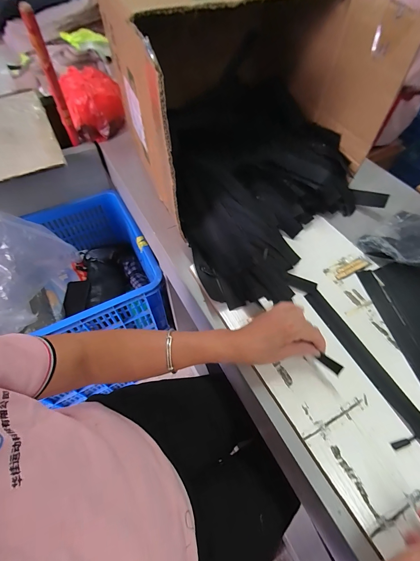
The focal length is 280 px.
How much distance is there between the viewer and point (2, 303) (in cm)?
67.4

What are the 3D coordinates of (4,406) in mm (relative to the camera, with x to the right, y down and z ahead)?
(-182, 111, 241)

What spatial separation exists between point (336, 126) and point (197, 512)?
76.3 cm

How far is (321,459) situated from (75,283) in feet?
2.607

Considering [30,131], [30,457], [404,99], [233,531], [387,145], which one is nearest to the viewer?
[30,457]

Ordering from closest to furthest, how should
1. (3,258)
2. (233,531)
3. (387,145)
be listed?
(233,531) → (3,258) → (387,145)

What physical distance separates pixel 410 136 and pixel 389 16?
1.215 meters

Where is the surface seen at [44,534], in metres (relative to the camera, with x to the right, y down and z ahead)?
(-0.126, 0.193, 0.205)

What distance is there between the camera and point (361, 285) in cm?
50.4

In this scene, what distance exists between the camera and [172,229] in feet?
1.930

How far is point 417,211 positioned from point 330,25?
40.3cm

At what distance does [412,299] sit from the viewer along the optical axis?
48.8cm

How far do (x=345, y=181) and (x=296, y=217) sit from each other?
0.523 ft

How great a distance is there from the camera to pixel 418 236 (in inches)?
19.12

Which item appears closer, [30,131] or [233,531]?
[233,531]

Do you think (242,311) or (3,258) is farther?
(3,258)

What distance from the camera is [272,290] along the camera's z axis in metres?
0.494

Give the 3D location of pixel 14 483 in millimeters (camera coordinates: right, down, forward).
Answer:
(-152, 158, 212)

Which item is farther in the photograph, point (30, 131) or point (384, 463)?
point (30, 131)

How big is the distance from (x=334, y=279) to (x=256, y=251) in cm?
15.4

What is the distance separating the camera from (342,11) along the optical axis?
1.682 ft

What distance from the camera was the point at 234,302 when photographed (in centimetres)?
48.1

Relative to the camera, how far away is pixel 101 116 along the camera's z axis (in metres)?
0.728
